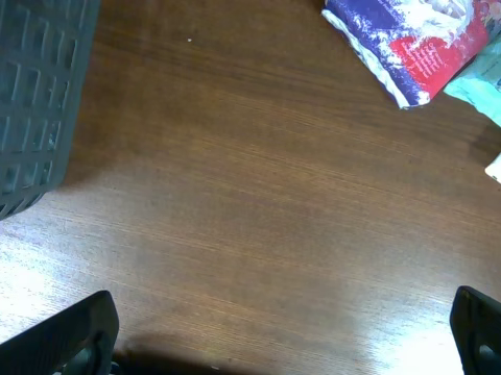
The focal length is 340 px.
(1) In the left-right direction, how far is the dark grey slatted basket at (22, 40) from the fingers?
Solution: left: 181 mm
(2) Project the fingertip-to-dark grey slatted basket vector onto the approach axis: how long is it?
Solution: about 179 mm
(3) For alignment with the dark grey slatted basket, how much vertical motion in the tool frame does the gripper need?
Solution: up: 62 mm
